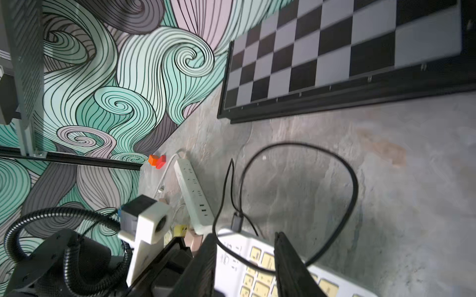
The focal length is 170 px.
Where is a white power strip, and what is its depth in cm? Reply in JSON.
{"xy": [199, 209], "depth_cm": 37.7}
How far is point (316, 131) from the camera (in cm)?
25.8
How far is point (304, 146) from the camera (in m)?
0.27
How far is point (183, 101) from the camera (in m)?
0.57
